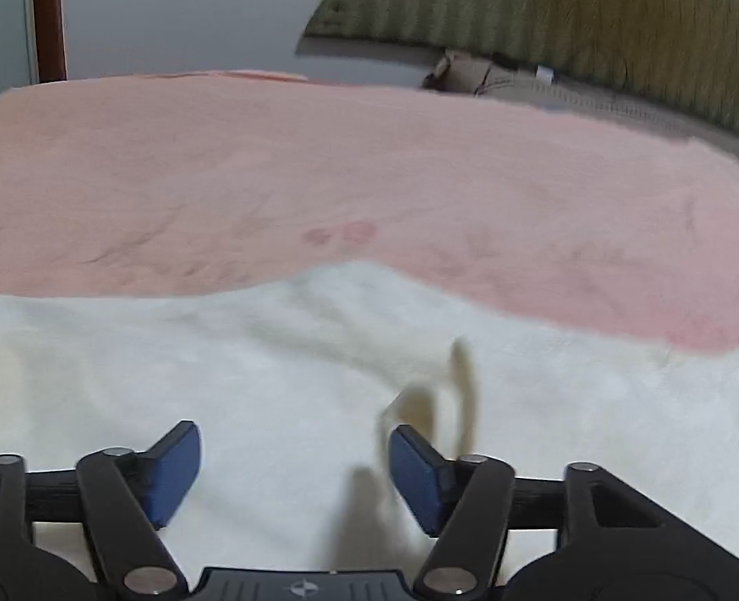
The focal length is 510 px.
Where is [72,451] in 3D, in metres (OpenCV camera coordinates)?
(-0.102, 0.053, 0.153)

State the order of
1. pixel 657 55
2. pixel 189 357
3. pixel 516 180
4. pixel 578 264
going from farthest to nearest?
pixel 657 55, pixel 516 180, pixel 578 264, pixel 189 357

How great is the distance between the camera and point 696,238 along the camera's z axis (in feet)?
1.47

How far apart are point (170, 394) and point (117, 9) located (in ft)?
4.88

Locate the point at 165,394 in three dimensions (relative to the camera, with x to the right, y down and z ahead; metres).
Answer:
(-0.076, 0.035, 0.182)

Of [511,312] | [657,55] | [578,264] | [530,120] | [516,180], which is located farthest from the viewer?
[657,55]

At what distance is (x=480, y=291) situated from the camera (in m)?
0.30

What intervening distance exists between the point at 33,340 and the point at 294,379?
0.371 feet

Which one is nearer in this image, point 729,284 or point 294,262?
point 294,262

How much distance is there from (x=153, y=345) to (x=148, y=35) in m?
1.43

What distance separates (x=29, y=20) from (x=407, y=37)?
1.08 metres

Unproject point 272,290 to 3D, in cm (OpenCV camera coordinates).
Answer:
(-4.3, -0.4, 22.8)

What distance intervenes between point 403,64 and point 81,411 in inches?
57.25

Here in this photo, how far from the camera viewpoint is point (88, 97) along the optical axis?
519mm

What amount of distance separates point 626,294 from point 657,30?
1539 mm

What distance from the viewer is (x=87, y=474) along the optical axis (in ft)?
0.28

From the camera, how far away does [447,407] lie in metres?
0.20

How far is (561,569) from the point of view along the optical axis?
6.4 cm

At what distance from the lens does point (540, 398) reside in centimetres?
20.8

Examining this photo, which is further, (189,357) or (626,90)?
(626,90)

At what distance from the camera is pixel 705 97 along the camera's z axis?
1.48m

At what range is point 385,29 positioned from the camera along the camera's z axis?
4.256ft

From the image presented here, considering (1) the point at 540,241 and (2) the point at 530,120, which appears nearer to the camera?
(1) the point at 540,241
